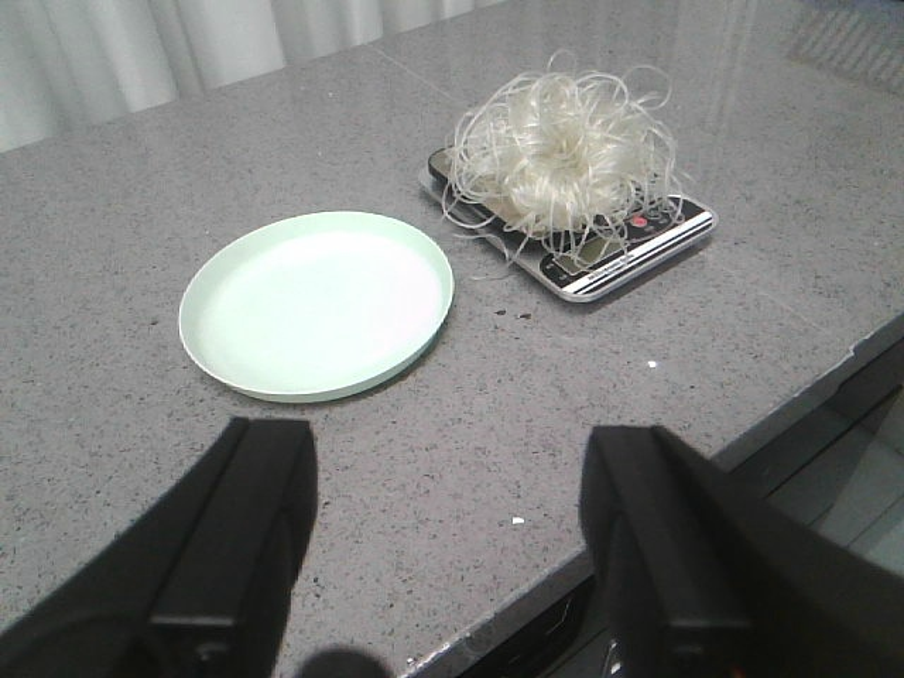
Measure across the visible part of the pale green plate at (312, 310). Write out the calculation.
Physical size ≈ 17.8 cm
Edge pixels: (181, 307), (448, 307)
Apparent size = 448 − 181 = 267 px
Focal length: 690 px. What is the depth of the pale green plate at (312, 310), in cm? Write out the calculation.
Depth = focal length × physical size / apparent size = 690 × 17.8 / 267 = 46.0 cm
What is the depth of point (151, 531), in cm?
8.2
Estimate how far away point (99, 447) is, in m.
0.41
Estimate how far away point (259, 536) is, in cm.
8.4
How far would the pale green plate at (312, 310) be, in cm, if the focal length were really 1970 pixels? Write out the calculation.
Depth = focal length × physical size / apparent size = 1970 × 17.8 / 267 = 131.3 cm
